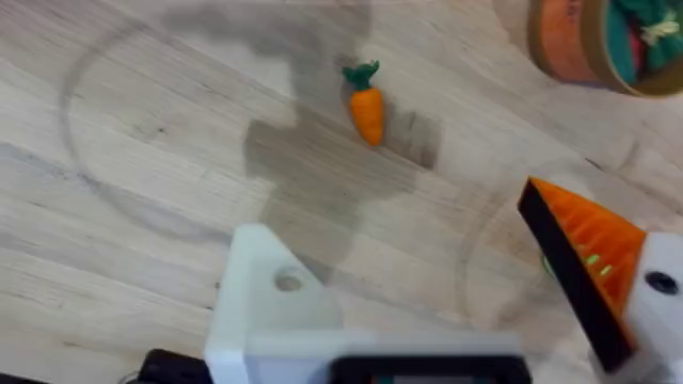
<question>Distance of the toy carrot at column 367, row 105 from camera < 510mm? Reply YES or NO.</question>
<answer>YES.</answer>
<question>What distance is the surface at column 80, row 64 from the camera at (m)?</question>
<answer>0.324m.</answer>
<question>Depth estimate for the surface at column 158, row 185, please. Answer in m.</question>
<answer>0.353m.</answer>
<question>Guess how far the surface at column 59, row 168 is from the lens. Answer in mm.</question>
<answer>335mm.</answer>
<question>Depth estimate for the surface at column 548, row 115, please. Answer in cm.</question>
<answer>41.1cm.</answer>
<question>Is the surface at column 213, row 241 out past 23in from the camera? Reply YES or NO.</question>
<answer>NO.</answer>
